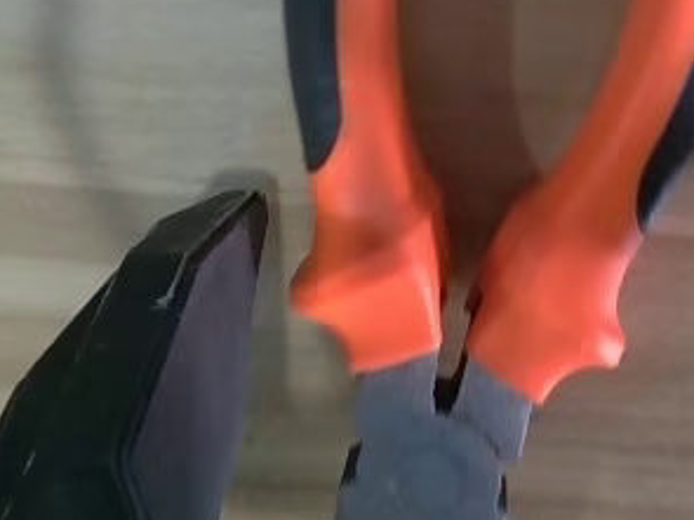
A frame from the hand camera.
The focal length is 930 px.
Please report the distance between the lens and the orange-and-black-handled pliers at (575, 222). Answer in cm.
=> 11.1
Tell me the distance from the viewpoint to the point at (476, 481). Answer in cm.
=> 12.4
What's the distance to the point at (22, 415) from the camera position? Answer in cm.
=> 8.7
Let me know the depth of the point at (417, 457). Answer in cm.
=> 12.5
The point at (676, 443) closer than the point at (67, 408)? Yes or no?
=> no
